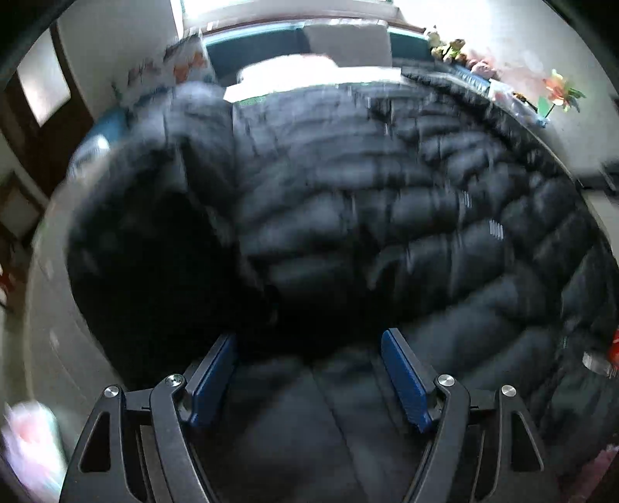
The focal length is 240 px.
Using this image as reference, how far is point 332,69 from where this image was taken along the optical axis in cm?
107.4

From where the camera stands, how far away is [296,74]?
3.354ft

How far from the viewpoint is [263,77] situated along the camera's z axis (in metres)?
1.030

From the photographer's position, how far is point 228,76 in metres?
1.188
